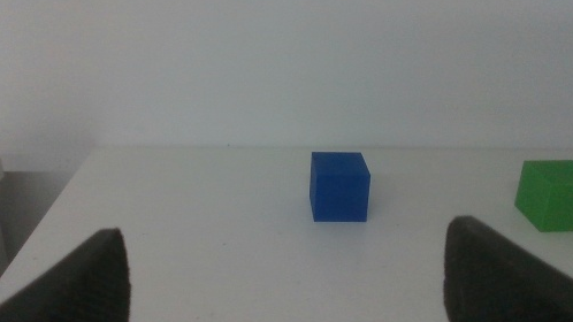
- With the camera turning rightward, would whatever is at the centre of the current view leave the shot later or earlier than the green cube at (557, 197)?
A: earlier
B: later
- A
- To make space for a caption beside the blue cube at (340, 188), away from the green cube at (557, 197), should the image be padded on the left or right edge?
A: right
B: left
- B
